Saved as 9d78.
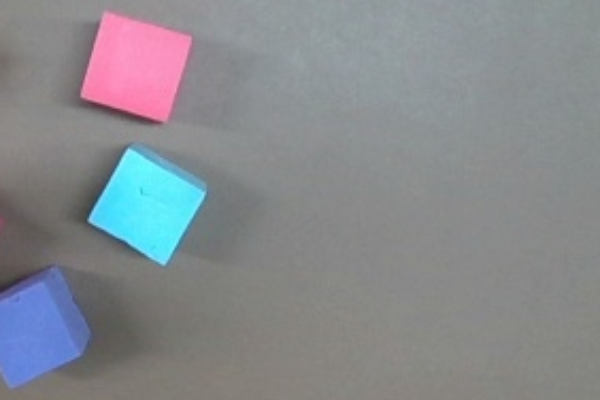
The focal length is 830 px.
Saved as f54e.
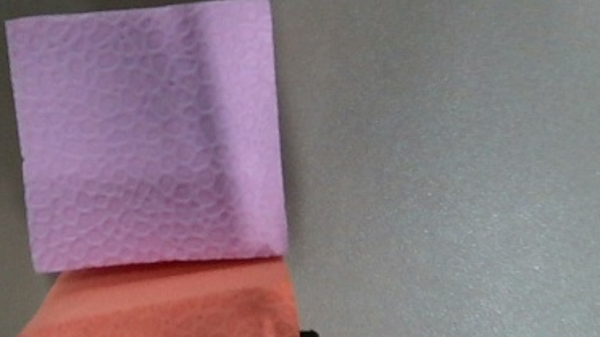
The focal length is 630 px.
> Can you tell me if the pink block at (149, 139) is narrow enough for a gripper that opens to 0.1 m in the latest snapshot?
yes
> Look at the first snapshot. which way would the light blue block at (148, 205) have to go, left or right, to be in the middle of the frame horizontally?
right
